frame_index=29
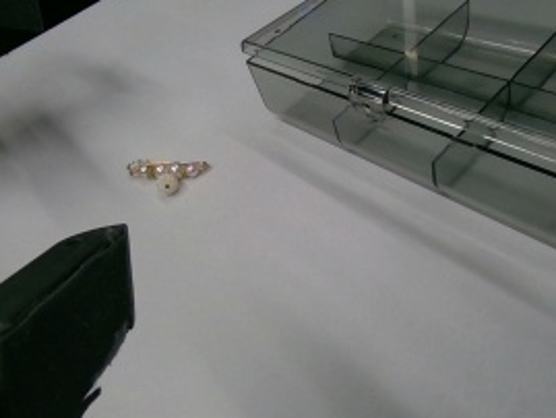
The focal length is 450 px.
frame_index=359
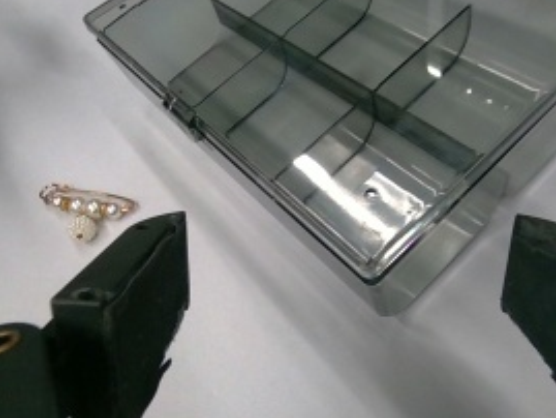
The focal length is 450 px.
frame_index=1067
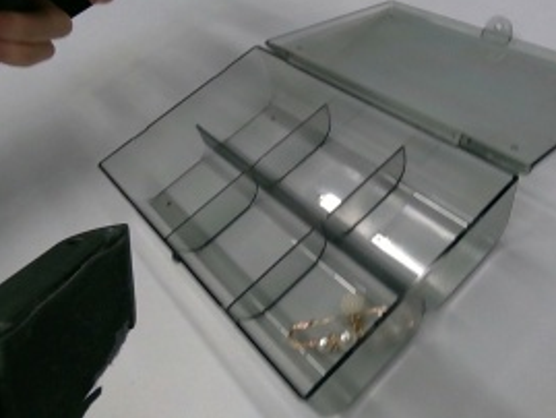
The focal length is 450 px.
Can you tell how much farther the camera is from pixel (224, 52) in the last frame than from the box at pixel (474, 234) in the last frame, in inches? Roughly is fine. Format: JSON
{"result_in": 8}
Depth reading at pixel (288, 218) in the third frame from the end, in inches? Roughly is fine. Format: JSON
{"result_in": 9}
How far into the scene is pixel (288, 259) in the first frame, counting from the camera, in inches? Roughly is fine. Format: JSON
{"result_in": 8}
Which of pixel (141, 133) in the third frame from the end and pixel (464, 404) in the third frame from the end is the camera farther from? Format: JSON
{"result": "pixel (141, 133) in the third frame from the end"}
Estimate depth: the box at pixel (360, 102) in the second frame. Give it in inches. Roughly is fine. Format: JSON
{"result_in": 8}
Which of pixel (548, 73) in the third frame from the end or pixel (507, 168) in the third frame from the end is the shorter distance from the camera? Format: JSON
{"result": "pixel (507, 168) in the third frame from the end"}
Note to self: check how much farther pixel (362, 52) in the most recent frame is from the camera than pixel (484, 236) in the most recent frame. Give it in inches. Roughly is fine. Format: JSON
{"result_in": 5}
